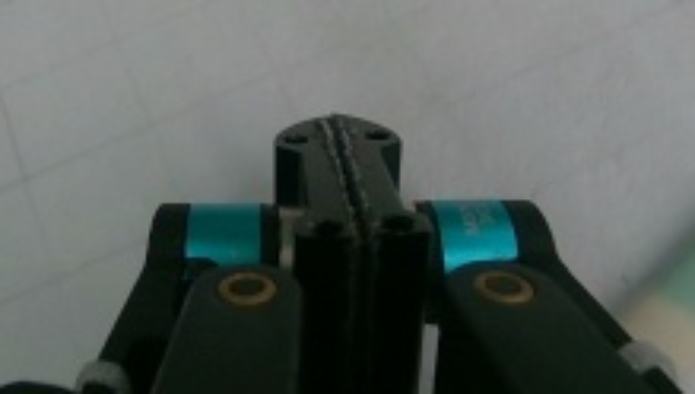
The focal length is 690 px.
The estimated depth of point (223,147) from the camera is 116 millimeters.
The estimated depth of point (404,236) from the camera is 76 millimeters.
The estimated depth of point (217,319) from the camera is 63 millimeters.
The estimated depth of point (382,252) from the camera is 75 millimeters.
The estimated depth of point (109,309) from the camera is 106 millimeters.
